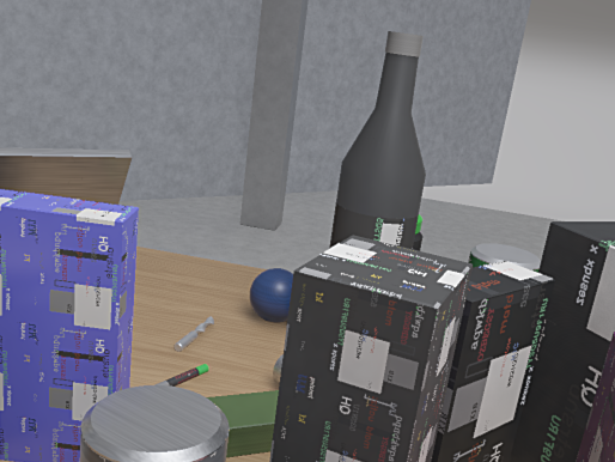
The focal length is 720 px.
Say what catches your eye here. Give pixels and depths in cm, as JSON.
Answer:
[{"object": "box", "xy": [54, 314], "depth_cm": 44.0}]

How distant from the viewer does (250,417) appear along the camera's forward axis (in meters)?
0.51

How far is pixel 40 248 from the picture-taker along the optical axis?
1.406 feet

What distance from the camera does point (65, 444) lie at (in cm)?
46.5

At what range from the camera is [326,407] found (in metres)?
0.33

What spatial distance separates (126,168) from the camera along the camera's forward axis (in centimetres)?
57.8
